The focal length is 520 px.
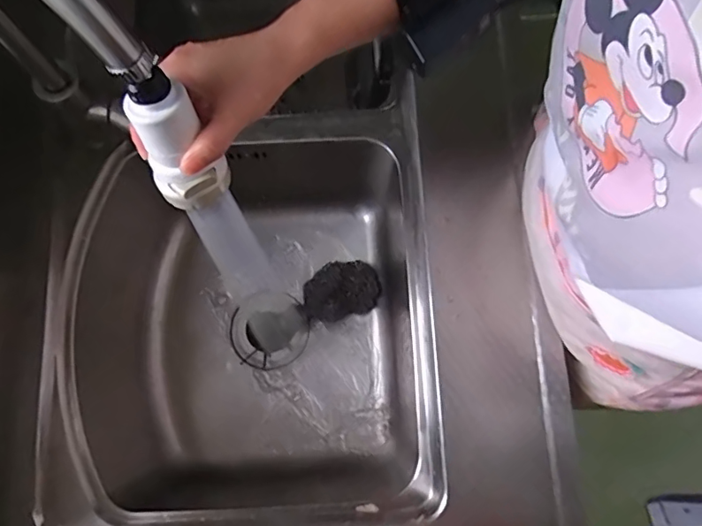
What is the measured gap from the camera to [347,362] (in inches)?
28.52

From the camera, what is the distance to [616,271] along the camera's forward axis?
1.000 ft

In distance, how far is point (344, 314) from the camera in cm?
73.0

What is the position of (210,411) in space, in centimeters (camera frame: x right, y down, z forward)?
(-20.0, 21.2, 73.6)

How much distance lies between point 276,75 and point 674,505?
16.01 inches

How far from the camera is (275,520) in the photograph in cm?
50.1

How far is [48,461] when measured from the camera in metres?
0.50

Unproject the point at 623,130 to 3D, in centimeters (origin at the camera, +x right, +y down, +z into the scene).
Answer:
(13.8, -6.7, 26.6)

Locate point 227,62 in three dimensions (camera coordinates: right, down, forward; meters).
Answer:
(-0.083, -0.134, 0.352)

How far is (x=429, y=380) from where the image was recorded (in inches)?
20.90

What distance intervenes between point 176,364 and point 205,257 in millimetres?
158

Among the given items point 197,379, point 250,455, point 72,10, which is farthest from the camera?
point 197,379

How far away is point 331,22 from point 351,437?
0.52 meters

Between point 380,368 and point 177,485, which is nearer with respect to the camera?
point 177,485

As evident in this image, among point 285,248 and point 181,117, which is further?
point 285,248

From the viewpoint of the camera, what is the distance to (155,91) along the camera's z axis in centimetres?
31.9

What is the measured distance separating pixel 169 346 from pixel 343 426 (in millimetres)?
272

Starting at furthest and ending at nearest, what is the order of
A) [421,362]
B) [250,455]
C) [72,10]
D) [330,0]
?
[250,455]
[421,362]
[330,0]
[72,10]

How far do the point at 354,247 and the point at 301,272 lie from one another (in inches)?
3.42

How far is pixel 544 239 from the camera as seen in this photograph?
0.45 m

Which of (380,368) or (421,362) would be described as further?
(380,368)

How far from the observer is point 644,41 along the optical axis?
240 millimetres

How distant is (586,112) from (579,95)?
0.02 m
